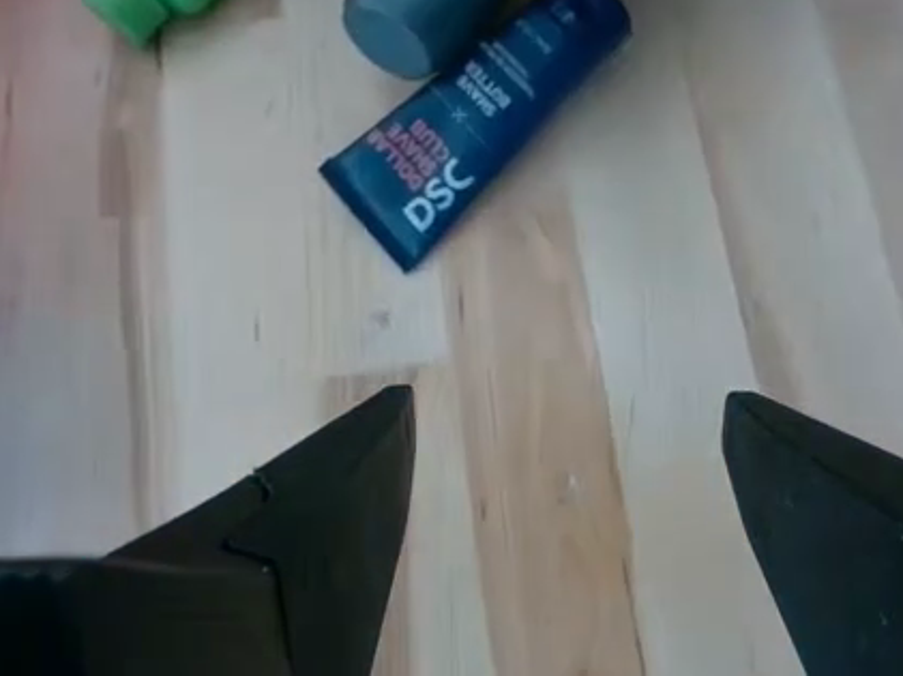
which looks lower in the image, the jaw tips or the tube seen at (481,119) the jaw tips
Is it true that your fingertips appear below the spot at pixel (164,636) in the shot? nope
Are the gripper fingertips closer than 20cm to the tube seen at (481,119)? yep
